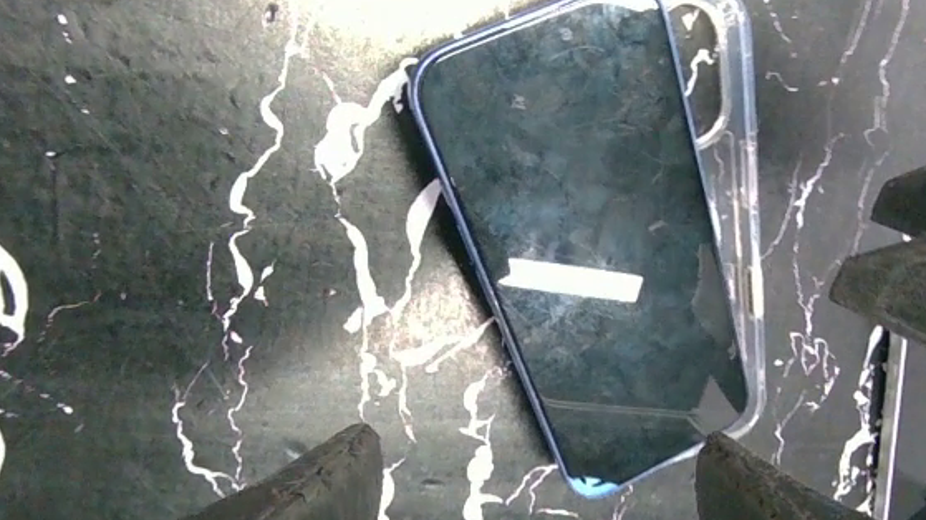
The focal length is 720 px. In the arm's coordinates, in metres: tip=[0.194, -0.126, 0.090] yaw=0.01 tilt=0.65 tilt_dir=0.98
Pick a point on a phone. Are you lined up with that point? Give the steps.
Phone: pixel (547, 103)
Spot straight below the gripper: (437, 334)
Error right in the picture ≈ 0.027 m
Error up in the picture ≈ 0.067 m
Picture right, in the arm's axes = (cos(yaw), sin(yaw)) = (cos(0.01), sin(0.01)) = (1.000, 0.010)
Picture up, in the arm's axes = (-sin(yaw), cos(yaw)) = (-0.010, 1.000)
Move = error right * picture right + error up * picture up = 0.027 * (1.000, 0.010) + 0.067 * (-0.010, 1.000) = (0.026, 0.067) m
Target = tip + move = (0.194, -0.126) + (0.026, 0.067) = (0.220, -0.059) m
Length of the move = sqrt(0.026^2 + 0.067^2) = 0.072 m
Lined up (within 0.02 m)? 0.072 >= 0.02, so no
